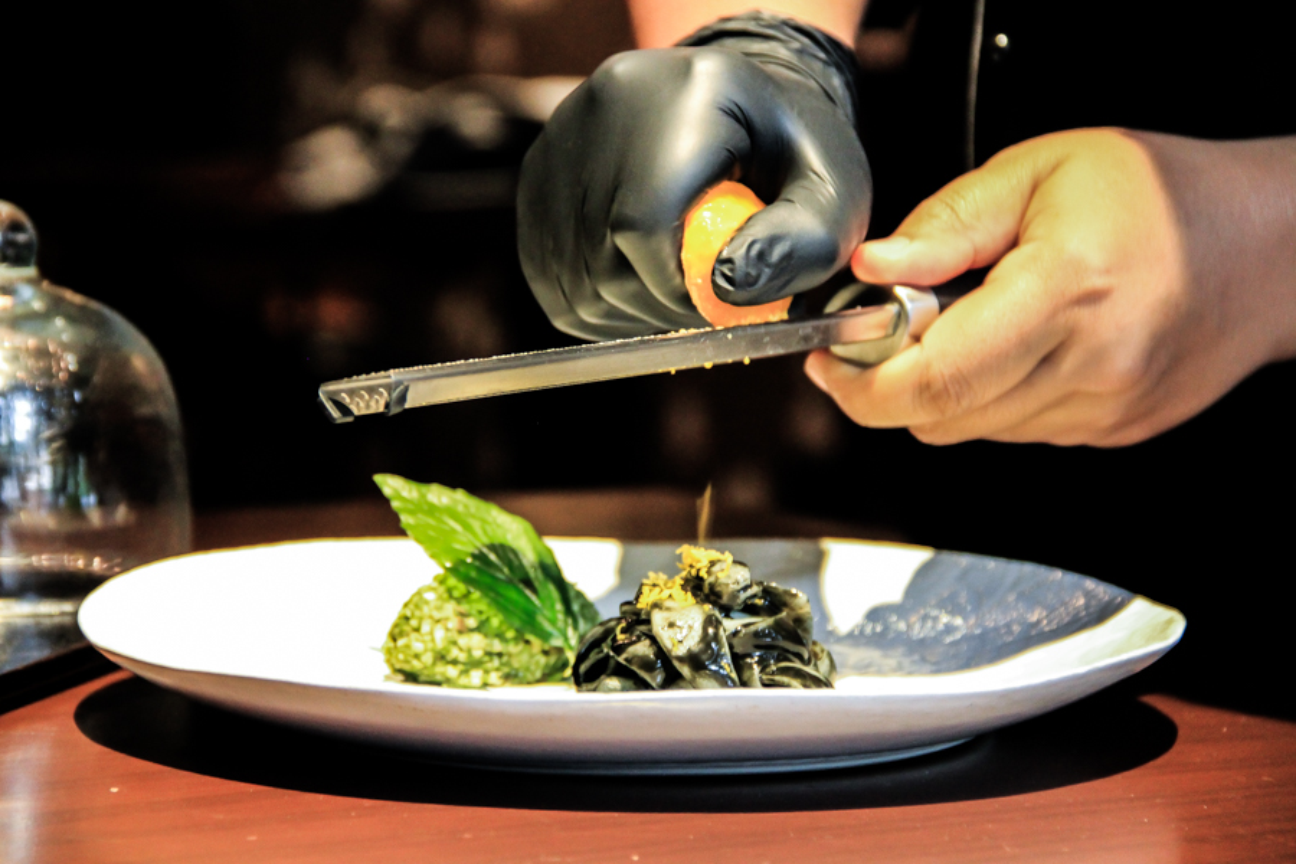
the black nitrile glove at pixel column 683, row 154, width 4.1 in
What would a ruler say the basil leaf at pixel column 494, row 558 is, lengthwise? 2.9 in
